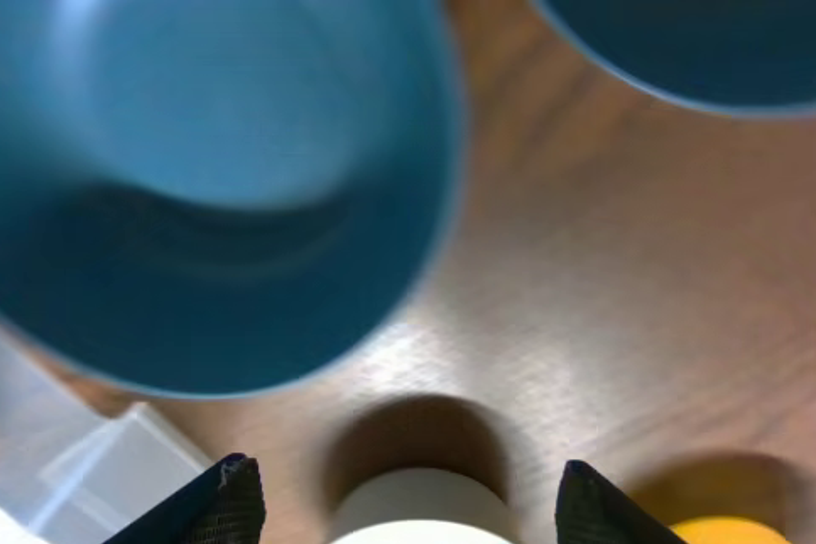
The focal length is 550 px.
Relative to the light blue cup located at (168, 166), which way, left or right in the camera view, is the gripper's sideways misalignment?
right
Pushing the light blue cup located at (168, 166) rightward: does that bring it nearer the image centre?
yes
